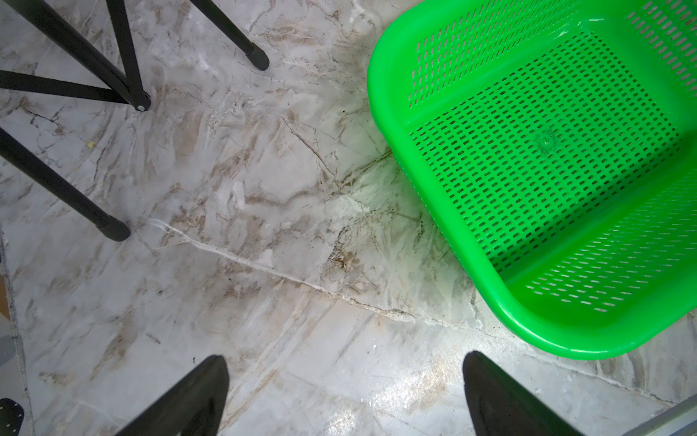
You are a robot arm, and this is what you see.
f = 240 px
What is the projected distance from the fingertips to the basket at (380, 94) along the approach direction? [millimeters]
129
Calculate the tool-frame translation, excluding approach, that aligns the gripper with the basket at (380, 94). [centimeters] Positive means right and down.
2.5, -8.7
